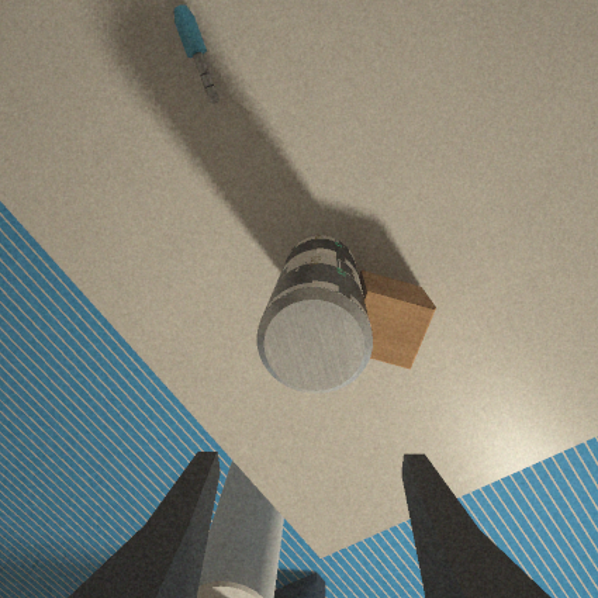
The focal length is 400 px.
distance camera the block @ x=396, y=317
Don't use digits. Two hundred sixty-three millimetres.
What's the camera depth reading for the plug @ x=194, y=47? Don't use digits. Two hundred fifty-one millimetres.
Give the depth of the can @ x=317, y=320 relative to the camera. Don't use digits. One hundred seventy-five millimetres.
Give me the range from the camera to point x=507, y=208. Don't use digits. Two hundred eighty-one millimetres.
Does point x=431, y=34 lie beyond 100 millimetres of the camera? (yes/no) Yes.
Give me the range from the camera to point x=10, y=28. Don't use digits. Two hundred sixty-six millimetres.
